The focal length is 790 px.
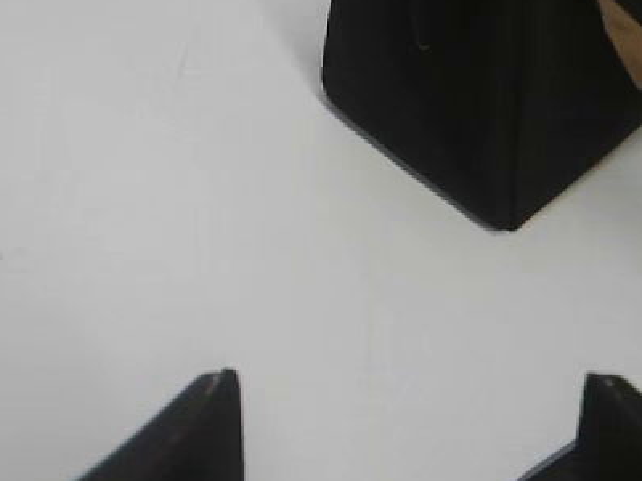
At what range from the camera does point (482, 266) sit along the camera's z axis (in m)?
0.41

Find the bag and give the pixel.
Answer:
(524, 21)

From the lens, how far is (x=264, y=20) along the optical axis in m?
0.53

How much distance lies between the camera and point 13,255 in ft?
1.39

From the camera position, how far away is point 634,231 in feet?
1.37

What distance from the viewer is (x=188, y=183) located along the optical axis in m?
0.45

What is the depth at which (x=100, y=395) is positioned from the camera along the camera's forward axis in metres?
0.37

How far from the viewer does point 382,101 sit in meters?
0.44

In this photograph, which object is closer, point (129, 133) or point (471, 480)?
point (471, 480)

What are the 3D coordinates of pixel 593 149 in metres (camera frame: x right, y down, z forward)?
(0.153, -0.051, 0.430)

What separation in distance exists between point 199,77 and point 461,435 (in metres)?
0.28

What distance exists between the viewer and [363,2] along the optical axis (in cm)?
41.0

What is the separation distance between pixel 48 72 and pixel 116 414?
0.24 m

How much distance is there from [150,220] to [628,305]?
10.04 inches

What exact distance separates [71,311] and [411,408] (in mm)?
173

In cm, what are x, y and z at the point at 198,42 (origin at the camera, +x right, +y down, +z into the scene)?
(-7.9, -12.9, 51.9)
